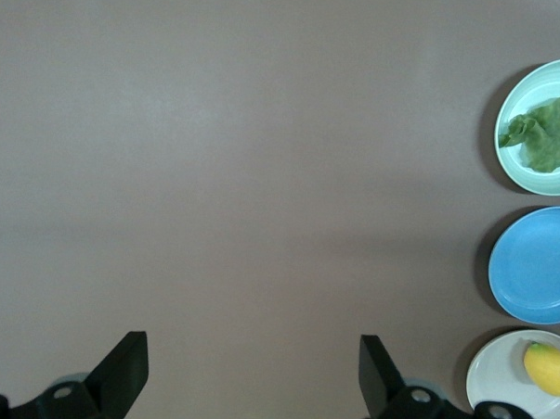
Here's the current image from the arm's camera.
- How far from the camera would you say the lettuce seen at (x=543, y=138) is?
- 536 mm.
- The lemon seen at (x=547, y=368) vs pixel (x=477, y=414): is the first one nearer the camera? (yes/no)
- No.
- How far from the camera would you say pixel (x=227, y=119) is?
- 565 mm.
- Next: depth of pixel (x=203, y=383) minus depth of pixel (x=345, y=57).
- 105 mm.
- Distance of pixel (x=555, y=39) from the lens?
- 534 mm.
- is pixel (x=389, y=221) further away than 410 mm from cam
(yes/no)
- Yes.
